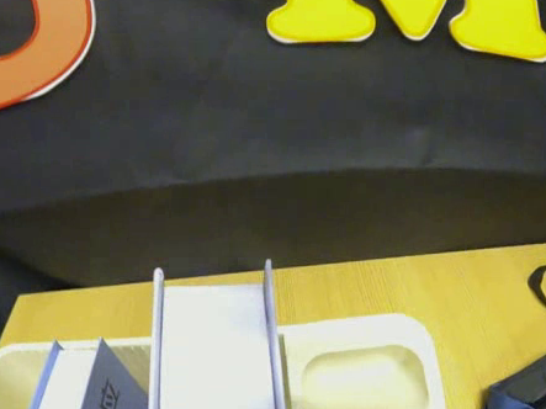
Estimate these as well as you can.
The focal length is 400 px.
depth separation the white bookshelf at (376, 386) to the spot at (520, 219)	295 millimeters
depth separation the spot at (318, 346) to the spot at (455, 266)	306 millimeters
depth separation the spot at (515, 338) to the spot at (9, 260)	80 millimeters
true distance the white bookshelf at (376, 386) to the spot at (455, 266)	381 millimeters
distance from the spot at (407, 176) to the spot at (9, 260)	600 millimeters
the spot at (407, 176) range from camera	481 millimeters
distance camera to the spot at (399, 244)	550 millimeters
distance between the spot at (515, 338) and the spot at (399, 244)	229 millimeters
